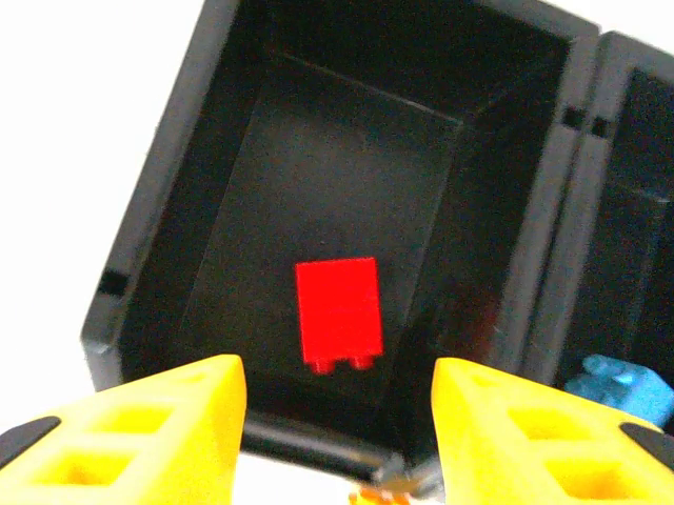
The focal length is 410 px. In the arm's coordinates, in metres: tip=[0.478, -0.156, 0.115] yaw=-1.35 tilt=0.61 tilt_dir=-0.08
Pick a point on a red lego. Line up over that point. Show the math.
Red lego: pixel (337, 312)
Going straight down, the gripper lands at: (307, 339)
Offset right in the image ~ 0.012 m
Offset up in the image ~ 0.011 m
Image right, in the arm's axes = (cos(yaw), sin(yaw)) = (cos(-1.35), sin(-1.35)) = (0.219, -0.976)
Image up, in the arm's axes = (-sin(yaw), cos(yaw)) = (0.976, 0.219)
Move = offset right * image right + offset up * image up = 0.012 * (0.219, -0.976) + 0.011 * (0.976, 0.219) = (0.013, -0.009) m
New position = tip + move = (0.478, -0.156) + (0.013, -0.009) = (0.491, -0.165) m
Length of the move = sqrt(0.013**2 + (-0.009)**2) = 0.016 m
Lined up before moving (within 0.02 m)? 0.016 < 0.02, so yes
